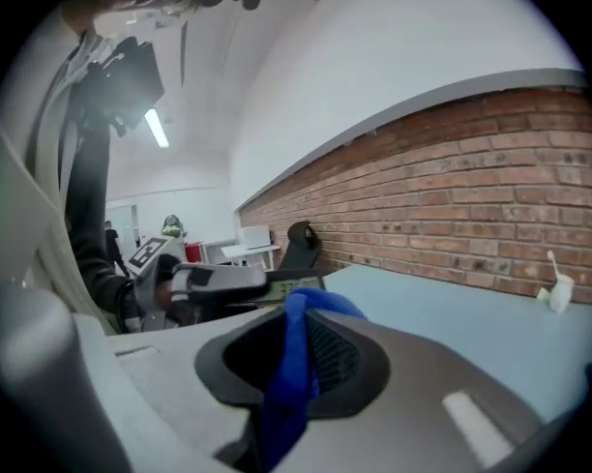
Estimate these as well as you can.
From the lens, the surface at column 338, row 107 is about 55 centimetres away.
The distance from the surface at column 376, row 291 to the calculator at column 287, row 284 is 48 centimetres.
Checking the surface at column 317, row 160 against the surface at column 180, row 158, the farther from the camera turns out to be the surface at column 180, row 158.
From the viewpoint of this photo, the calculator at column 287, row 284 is 16 centimetres away.
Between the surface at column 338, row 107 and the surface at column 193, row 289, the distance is 84 centimetres.
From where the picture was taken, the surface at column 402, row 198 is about 53 centimetres away.
